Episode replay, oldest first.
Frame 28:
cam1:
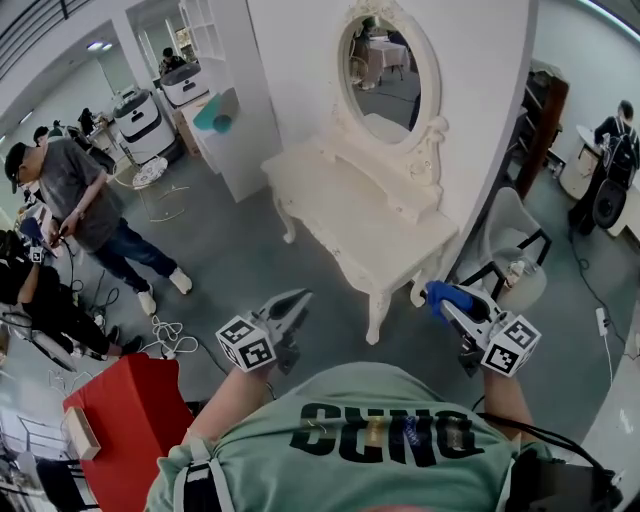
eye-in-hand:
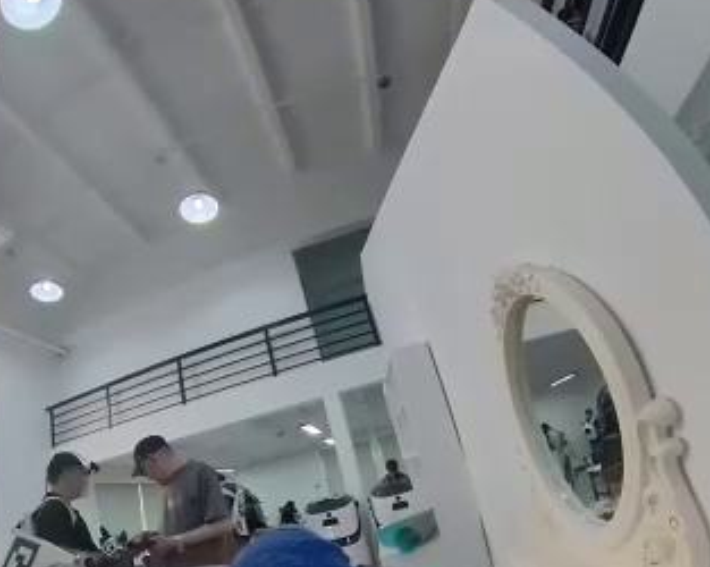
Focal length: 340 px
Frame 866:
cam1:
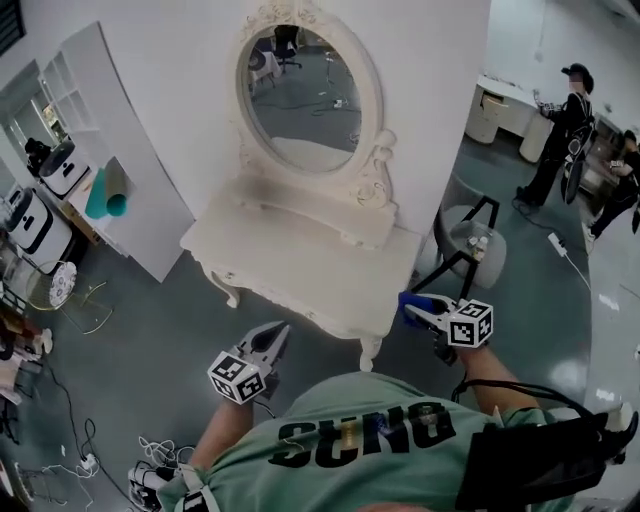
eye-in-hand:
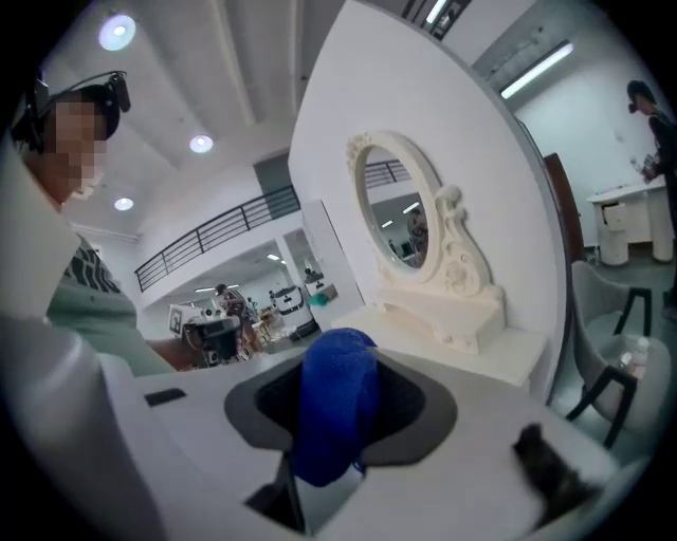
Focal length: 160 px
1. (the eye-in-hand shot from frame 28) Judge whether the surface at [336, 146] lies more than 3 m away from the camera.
yes
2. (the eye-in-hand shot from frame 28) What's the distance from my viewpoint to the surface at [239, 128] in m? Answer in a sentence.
The photo places the surface at [239, 128] at a depth of 4.80 m.
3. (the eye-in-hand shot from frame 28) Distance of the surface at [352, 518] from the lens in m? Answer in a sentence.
The photo places the surface at [352, 518] at a depth of 2.82 m.
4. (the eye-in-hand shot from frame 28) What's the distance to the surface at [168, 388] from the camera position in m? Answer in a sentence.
The range from the camera to the surface at [168, 388] is 4.49 m.
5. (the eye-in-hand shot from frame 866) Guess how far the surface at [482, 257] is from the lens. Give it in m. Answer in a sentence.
The distance from the camera to the surface at [482, 257] comes out to 0.35 m.
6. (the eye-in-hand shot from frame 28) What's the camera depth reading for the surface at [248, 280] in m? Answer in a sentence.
The surface at [248, 280] is at a depth of 5.27 m.
